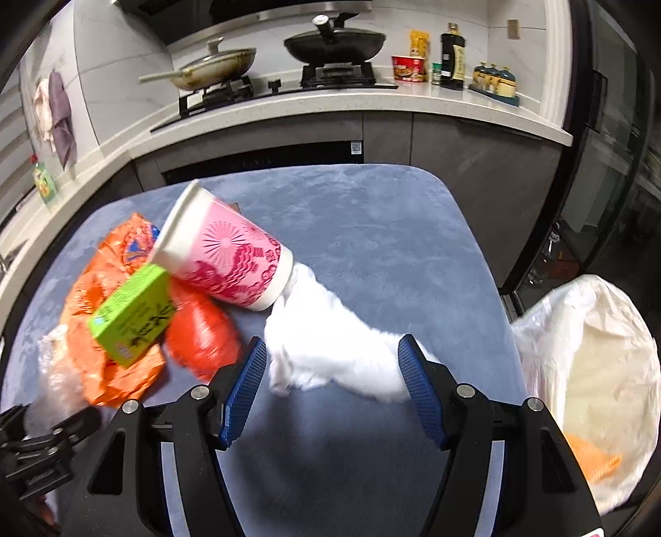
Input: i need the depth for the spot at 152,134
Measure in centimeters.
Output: 54 cm
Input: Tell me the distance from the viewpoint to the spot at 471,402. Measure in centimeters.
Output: 7 cm
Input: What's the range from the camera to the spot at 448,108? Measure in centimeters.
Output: 45 cm
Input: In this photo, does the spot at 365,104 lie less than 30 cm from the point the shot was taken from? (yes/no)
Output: No
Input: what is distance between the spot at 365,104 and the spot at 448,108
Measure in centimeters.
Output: 20 cm
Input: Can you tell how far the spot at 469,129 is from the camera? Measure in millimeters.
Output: 494 mm
